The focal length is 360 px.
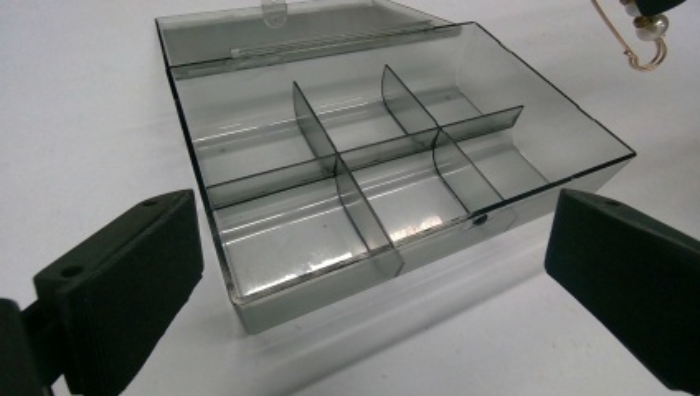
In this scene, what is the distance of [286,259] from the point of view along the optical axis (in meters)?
0.16

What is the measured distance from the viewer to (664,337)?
0.06 m

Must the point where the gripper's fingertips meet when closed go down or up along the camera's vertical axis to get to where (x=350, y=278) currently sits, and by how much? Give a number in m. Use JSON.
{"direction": "down", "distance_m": 0.026}

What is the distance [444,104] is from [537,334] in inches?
5.89

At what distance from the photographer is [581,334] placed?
0.504 feet

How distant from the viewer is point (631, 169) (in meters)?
0.22

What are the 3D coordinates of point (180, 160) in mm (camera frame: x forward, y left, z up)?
(186, 88, 20)

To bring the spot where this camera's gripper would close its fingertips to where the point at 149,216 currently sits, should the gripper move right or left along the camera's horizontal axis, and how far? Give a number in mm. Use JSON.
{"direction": "left", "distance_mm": 49}

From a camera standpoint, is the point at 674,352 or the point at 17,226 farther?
the point at 17,226

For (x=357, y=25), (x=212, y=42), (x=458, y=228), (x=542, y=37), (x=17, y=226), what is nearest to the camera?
(x=458, y=228)

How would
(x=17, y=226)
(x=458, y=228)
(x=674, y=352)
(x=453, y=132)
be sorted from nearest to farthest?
(x=674, y=352)
(x=458, y=228)
(x=17, y=226)
(x=453, y=132)

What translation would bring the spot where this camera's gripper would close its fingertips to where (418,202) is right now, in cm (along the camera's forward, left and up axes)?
(7.4, -2.5, 0.0)

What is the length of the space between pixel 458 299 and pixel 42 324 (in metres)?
0.14

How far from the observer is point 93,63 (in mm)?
224

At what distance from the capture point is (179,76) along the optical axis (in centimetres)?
16.4

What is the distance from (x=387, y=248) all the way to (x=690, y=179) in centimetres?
22.9

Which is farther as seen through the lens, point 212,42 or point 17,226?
point 212,42

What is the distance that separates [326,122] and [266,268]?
0.10 metres

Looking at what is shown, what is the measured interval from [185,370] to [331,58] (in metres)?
0.16

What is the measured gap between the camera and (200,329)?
5.44 inches

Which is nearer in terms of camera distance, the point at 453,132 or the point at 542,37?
the point at 453,132

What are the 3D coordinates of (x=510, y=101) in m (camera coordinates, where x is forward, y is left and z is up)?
(0.215, -0.097, 0.058)

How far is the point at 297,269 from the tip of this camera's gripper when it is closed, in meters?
0.06

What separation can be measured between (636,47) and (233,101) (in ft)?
1.18

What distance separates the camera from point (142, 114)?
0.665ft

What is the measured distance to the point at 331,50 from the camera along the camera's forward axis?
0.19 meters

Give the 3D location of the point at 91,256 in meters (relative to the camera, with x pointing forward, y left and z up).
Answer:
(0.058, 0.042, -0.010)
